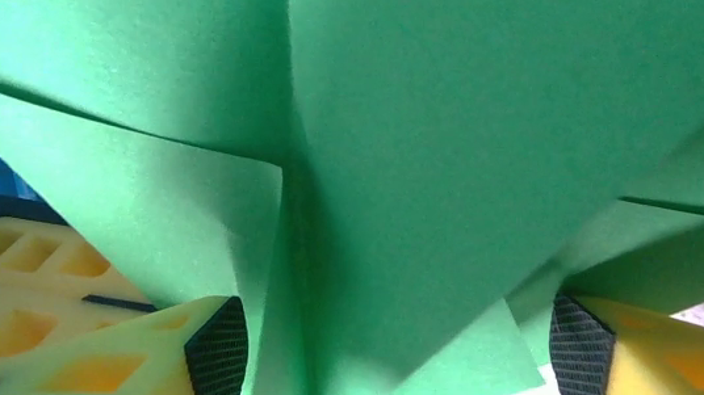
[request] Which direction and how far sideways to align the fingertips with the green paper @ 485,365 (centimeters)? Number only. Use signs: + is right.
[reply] +1.6
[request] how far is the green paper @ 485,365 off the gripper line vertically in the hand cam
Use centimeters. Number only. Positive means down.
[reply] +1.1
